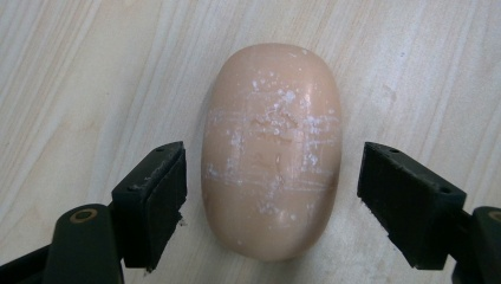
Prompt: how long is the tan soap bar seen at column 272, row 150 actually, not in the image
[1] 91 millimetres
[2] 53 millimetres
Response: [1] 91 millimetres

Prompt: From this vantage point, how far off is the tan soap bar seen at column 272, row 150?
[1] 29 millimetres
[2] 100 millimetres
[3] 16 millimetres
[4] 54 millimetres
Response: [2] 100 millimetres

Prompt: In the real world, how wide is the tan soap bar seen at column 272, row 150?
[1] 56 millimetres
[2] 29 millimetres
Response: [1] 56 millimetres

